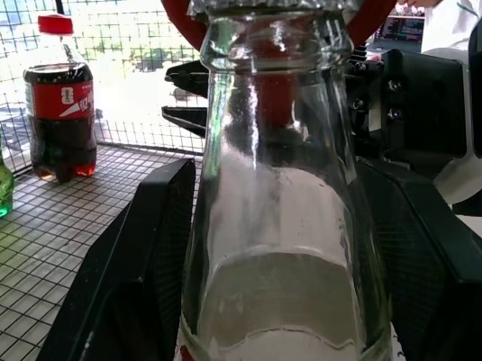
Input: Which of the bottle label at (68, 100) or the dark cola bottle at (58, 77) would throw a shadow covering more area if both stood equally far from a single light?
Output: the dark cola bottle
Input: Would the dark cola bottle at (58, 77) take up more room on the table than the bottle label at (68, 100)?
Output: yes
